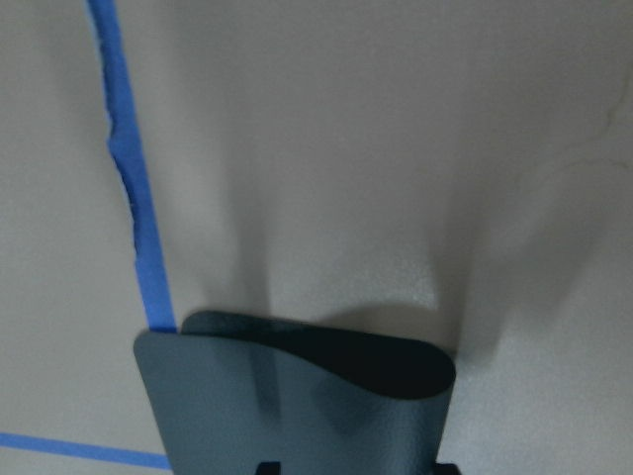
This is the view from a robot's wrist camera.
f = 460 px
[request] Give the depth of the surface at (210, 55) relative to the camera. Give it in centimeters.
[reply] The surface at (210, 55) sits about 11.0 cm away.
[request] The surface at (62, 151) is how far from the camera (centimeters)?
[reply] That's 12.9 cm.
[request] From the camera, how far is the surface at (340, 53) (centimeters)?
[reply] Depth: 10.6 cm.
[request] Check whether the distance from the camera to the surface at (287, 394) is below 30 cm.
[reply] yes
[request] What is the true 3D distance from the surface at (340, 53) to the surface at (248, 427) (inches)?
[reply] Straight line: 5.2 in.
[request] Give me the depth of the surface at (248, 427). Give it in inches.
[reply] About 6.6 in.
